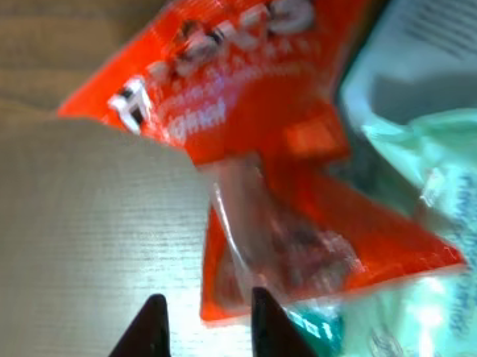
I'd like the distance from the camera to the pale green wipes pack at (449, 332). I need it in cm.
16.3 cm.
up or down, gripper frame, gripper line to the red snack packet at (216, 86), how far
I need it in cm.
3.3 cm up.
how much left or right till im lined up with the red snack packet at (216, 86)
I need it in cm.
0.6 cm right.
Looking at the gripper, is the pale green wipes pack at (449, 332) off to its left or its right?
Right.
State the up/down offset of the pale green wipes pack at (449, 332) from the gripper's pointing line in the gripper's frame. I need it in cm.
5.3 cm down.
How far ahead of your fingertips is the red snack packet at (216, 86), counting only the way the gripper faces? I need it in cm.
8.8 cm.
